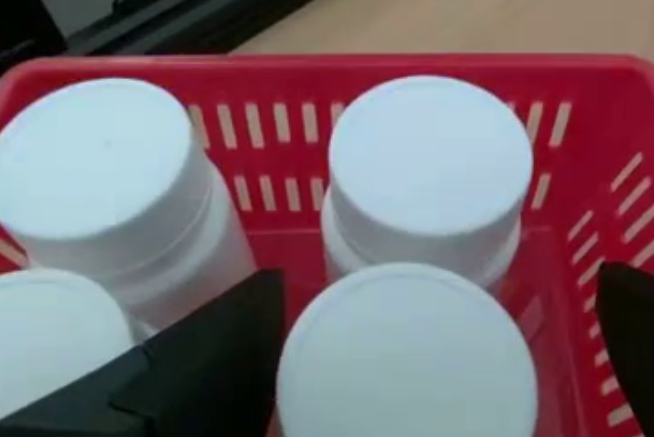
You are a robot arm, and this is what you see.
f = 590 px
Prompt: Give the end-effector-frame move to the small white pill bottle at (105,189), all three parts.
Response: left 0.056 m, up 0.020 m, back 0.005 m

Prompt: From the wrist camera view, is the red basket at (620,207) on the gripper's left side?
Response: no

Prompt: What is the depth gap between the gripper fingertips and the red basket at (620,207), along the approach direction only?
Response: 0.038 m

